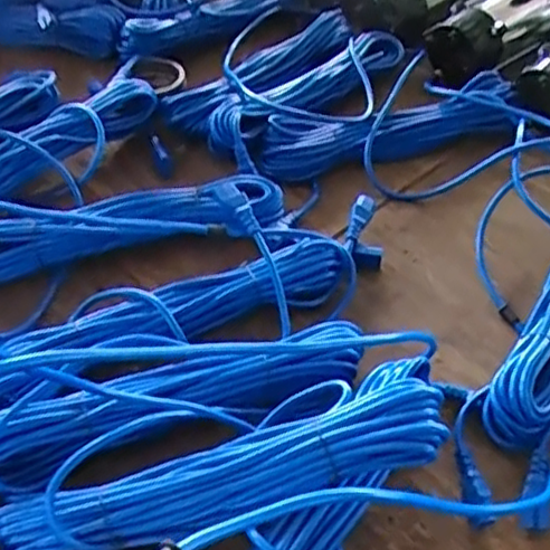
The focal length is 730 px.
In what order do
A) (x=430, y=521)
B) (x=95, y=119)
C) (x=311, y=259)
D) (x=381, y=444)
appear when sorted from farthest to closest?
(x=95, y=119), (x=311, y=259), (x=430, y=521), (x=381, y=444)

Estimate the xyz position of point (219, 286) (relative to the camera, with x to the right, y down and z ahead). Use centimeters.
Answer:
(-5.5, 1.2, 73.2)

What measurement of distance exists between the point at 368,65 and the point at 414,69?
0.069 meters

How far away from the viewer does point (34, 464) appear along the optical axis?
618 mm

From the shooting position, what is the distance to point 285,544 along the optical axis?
1.771 feet

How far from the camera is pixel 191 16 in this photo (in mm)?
1122

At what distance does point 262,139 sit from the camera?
0.936 meters

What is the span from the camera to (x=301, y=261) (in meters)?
0.751

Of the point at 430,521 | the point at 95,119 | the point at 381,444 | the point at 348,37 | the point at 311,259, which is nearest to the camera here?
the point at 381,444

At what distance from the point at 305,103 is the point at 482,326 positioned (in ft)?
1.387

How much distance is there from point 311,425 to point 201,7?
78.7 centimetres

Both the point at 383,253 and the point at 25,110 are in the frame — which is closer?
the point at 383,253

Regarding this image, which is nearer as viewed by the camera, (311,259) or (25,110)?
(311,259)

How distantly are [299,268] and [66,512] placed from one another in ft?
1.048

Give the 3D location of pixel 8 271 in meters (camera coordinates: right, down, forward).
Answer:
(-0.275, -0.004, 0.771)

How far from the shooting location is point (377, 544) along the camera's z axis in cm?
59.5

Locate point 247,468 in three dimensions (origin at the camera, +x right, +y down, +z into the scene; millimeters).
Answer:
(-21, 147, 562)

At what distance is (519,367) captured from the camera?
64.1 cm

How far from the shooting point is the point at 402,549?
59.4 centimetres

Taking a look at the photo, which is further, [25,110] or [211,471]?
[25,110]

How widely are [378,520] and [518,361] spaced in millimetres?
186

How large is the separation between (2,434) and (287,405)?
22.8cm

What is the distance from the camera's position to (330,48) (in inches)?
42.62
